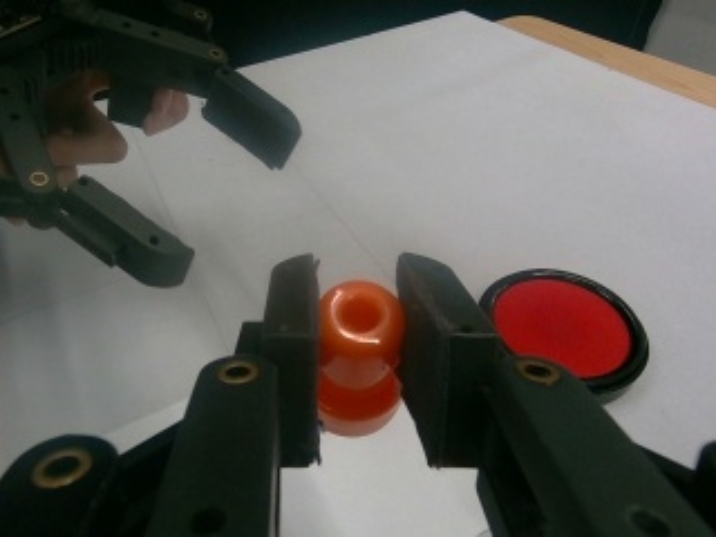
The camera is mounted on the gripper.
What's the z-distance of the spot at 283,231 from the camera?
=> about 290 millimetres
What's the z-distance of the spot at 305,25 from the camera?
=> about 549 millimetres
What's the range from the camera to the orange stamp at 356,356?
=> about 83 millimetres
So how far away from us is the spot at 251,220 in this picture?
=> about 298 millimetres
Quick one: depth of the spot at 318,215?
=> about 300 millimetres
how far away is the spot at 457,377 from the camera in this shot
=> about 72 millimetres
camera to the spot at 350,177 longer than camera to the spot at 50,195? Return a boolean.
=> true
